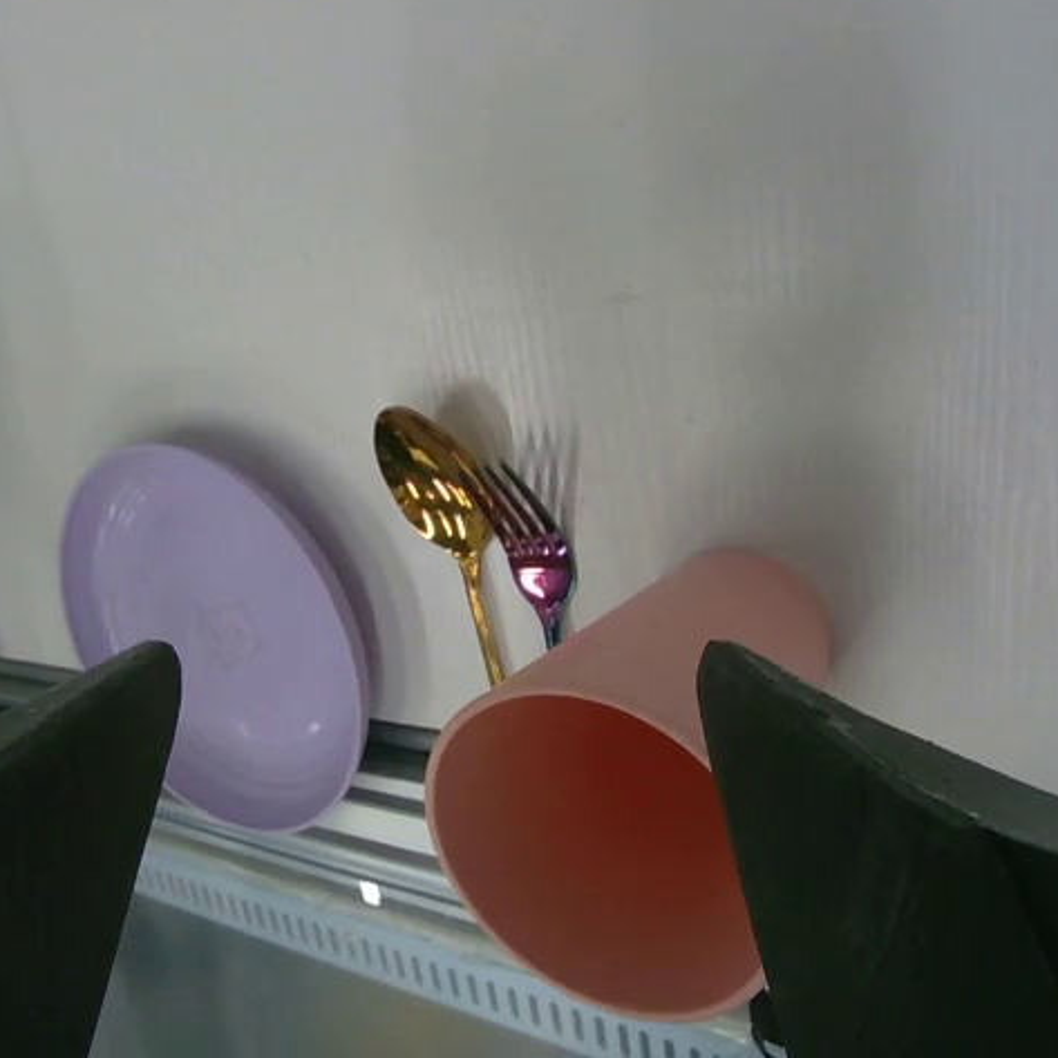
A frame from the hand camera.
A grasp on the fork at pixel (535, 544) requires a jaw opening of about one inch.
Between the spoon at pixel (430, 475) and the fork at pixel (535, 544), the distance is two inches.
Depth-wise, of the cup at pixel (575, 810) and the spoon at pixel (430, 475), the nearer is the cup.
